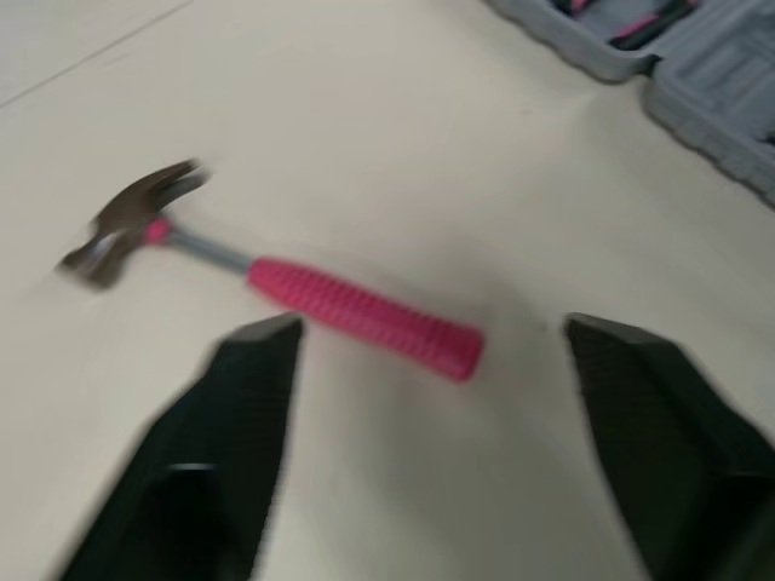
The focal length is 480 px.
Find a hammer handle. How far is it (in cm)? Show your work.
Position in the image: (448, 347)
Edge pixels: (253, 263), (477, 359)
Apparent size = sqrt((477 - 253)^2 + (359 - 263)^2) = 244 px
Physical size ≈ 10.0 cm
Distance = focal length * physical size / apparent size = 480 * 10.0 / 244 = 19.7 cm
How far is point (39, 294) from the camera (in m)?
0.209
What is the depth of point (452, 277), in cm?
20.7
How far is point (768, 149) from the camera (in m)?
0.215
